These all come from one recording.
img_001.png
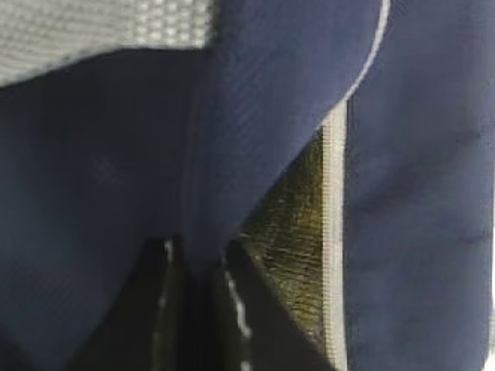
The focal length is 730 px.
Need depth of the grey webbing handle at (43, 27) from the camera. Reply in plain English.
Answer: The depth is 0.107 m.
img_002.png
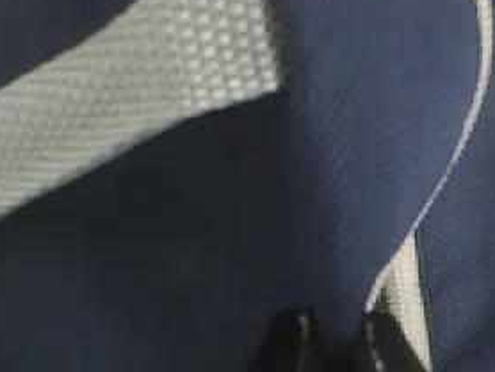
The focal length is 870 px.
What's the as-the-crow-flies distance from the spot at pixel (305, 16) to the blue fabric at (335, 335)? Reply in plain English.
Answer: Looks like 0.039 m.
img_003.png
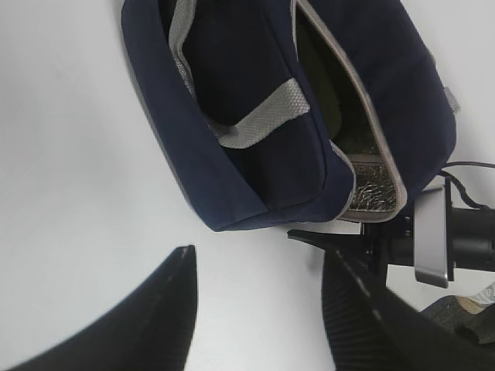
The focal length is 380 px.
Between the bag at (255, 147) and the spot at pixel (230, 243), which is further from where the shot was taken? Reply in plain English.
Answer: The spot at pixel (230, 243) sits farther back.
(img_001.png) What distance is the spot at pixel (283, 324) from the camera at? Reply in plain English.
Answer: It's roughly 0.093 m from the lens.
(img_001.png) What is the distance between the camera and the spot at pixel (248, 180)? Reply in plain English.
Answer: I'd estimate 0.106 m.
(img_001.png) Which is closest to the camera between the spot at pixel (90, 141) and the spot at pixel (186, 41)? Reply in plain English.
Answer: It's the spot at pixel (186, 41).
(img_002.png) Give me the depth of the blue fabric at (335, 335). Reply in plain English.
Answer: Its depth is about 0.105 m.
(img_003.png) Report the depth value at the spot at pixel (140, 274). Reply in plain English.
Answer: Estimated at 0.361 m.
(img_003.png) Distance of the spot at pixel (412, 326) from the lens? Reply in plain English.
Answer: Somewhere near 0.075 m.
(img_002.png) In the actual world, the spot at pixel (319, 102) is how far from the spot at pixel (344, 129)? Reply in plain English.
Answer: Around 0.004 m, point to point.
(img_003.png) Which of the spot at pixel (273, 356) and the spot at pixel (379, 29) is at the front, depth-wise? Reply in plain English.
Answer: Going with the spot at pixel (379, 29).
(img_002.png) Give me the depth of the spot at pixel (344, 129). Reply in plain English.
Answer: It's 0.093 m away.
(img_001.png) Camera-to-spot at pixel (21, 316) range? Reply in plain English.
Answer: Roughly 0.140 m.
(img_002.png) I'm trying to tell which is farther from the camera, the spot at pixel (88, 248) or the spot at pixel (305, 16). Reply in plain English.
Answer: My answer is the spot at pixel (88, 248).
